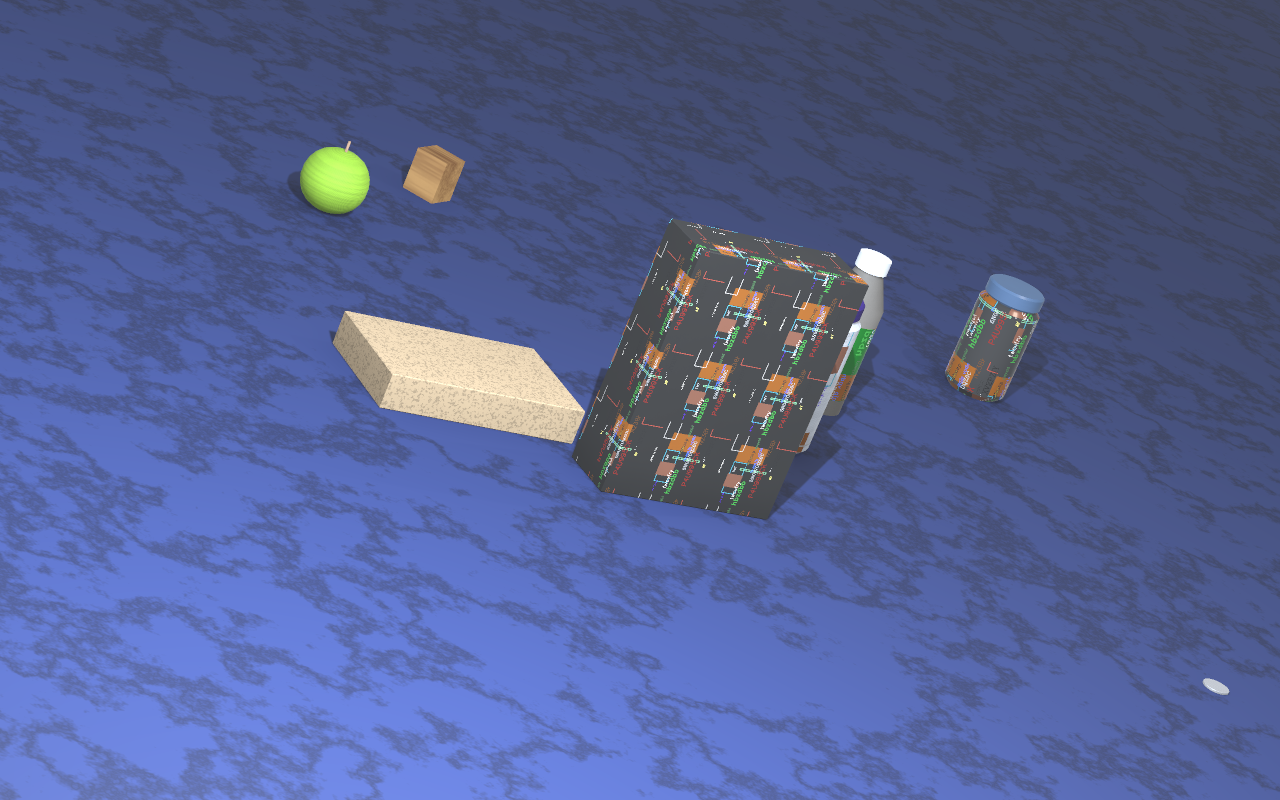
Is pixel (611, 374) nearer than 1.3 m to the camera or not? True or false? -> False.
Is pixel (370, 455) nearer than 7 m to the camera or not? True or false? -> True.
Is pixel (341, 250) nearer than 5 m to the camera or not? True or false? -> True.
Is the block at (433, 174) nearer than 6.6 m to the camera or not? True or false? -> True.
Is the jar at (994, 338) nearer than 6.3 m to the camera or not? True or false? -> True.
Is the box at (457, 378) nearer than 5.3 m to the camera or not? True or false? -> True.
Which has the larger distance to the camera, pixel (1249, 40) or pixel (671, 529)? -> pixel (1249, 40)
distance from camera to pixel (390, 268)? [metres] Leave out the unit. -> 3.46
